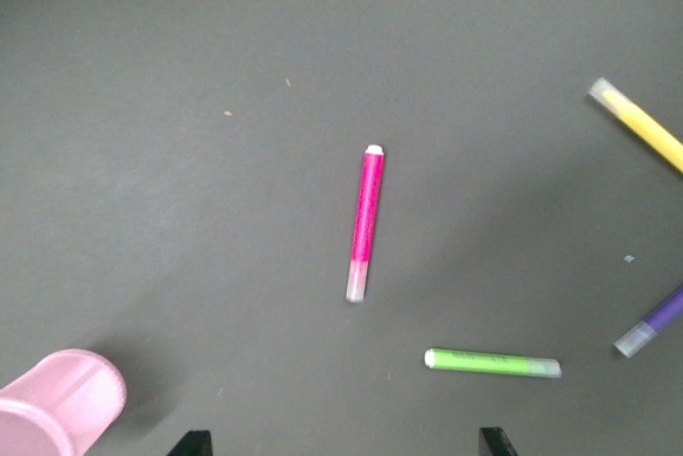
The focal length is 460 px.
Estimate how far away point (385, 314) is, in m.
0.425
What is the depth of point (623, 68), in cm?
39.0
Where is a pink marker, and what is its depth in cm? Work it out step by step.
Pixel: (374, 155)
Edges: (353, 301), (375, 146)
Size in the image = √((375 - 353)² + (301 - 146)²) = 157 px
Actual size ≈ 13.6 cm
Depth = focal length · actual size / size in the image = 460 · 13.6 / 157 = 39.8 cm
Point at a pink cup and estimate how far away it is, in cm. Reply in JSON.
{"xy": [56, 410], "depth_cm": 33.2}
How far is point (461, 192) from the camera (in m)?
0.404
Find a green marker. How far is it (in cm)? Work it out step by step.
Pixel: (439, 358)
Edges: (425, 357), (560, 368)
Size in the image = √((560 - 425)² + (368 - 357)²) = 135 px
Actual size ≈ 13.6 cm
Depth = focal length · actual size / size in the image = 460 · 13.6 / 135 = 46.3 cm
